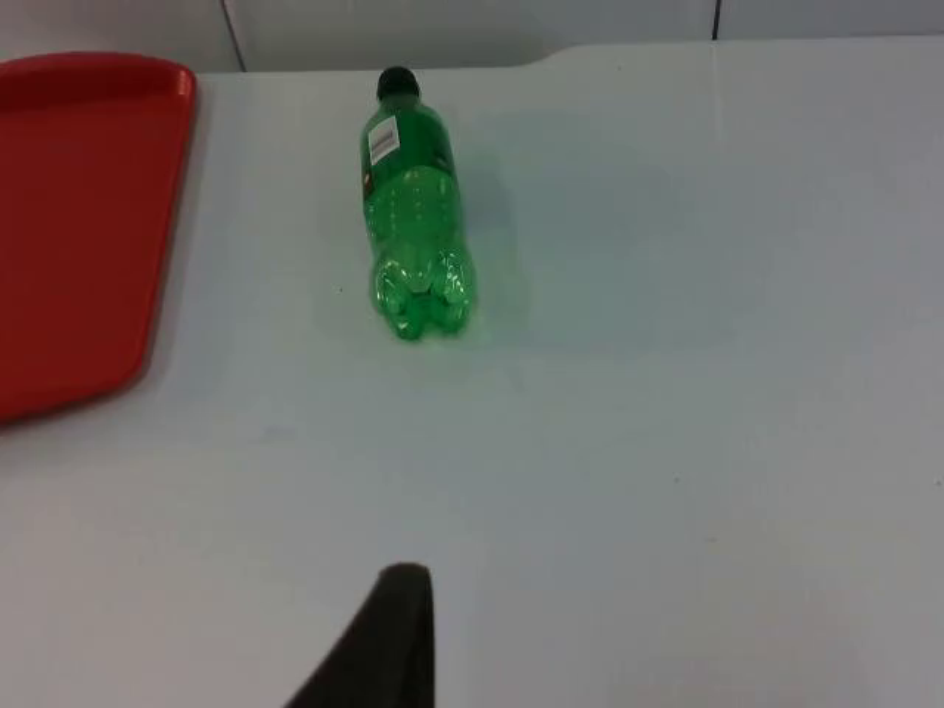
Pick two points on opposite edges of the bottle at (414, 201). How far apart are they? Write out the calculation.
True size: about 6.0 cm
Endpoints: (365, 206), (459, 197)
Size in pixels = sqrt((459 - 365)^2 + (206 - 197)^2) = 94 px
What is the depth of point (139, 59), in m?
0.73
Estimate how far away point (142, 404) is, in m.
0.53
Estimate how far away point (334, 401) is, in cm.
51.3
